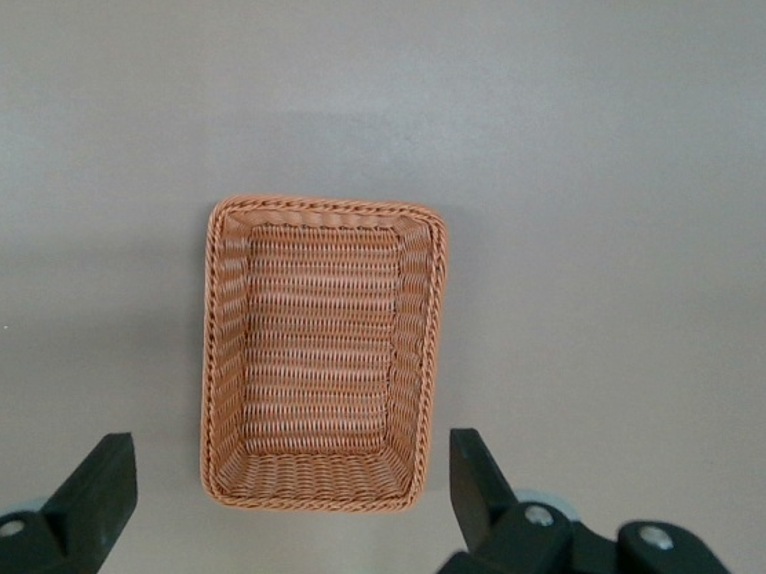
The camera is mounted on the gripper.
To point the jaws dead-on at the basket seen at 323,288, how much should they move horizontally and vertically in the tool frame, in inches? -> 0.3 in to the right; 1.5 in down.
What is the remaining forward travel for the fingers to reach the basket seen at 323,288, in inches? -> Around 17.3 in.
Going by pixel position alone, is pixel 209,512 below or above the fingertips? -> Below.
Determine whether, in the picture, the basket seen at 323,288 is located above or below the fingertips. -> Above.
